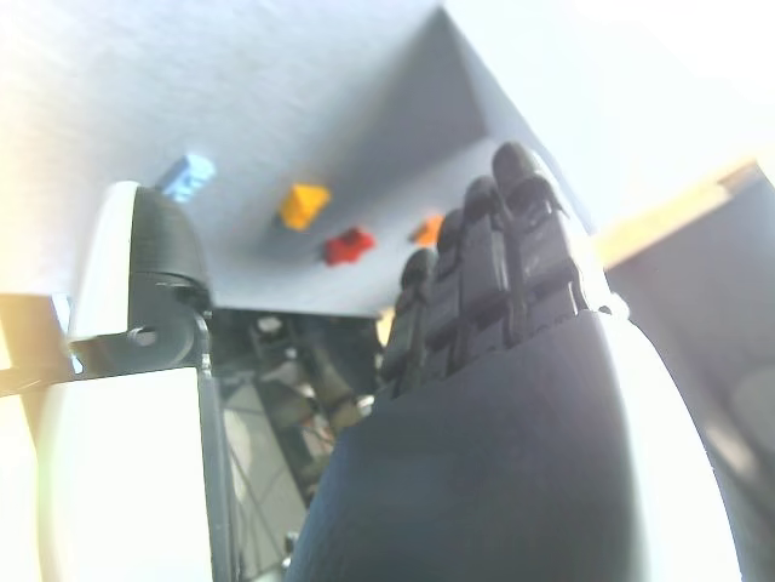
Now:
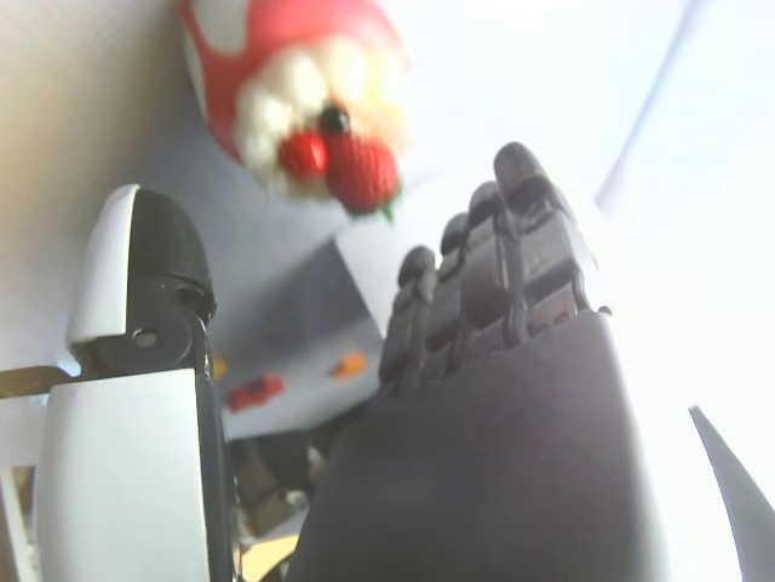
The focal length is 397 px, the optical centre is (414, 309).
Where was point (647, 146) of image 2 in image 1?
out of view
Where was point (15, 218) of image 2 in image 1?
out of view
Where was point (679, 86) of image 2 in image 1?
out of view
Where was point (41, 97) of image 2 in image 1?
out of view
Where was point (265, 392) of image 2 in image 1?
[359, 246]
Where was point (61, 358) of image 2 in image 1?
[192, 148]
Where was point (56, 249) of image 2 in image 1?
out of view
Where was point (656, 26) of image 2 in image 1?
out of view
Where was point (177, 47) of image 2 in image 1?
out of view
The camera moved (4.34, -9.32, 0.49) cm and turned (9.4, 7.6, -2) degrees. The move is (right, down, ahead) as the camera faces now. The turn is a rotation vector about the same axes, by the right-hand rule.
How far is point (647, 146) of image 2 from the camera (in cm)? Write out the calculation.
In image 1: out of view, so can't triangulate
Depth by eye ≈ 35.0 cm
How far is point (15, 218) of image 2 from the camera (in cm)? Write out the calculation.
In image 1: out of view, so can't triangulate
Depth by eye ≈ 14.4 cm
